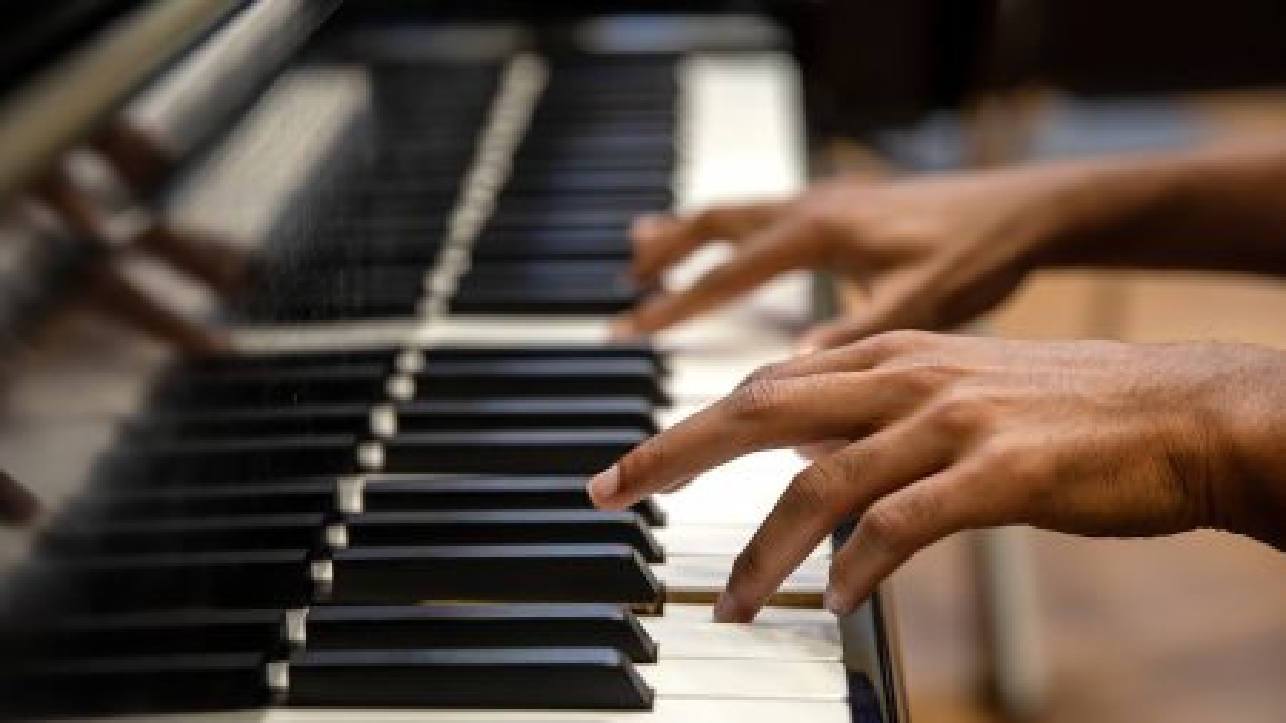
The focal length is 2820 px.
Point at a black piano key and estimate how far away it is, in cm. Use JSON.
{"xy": [470, 678], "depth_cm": 70.8}
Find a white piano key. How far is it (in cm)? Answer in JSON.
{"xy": [747, 678], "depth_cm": 72.2}
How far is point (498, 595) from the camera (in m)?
0.757
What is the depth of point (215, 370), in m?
0.721
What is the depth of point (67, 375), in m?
0.631
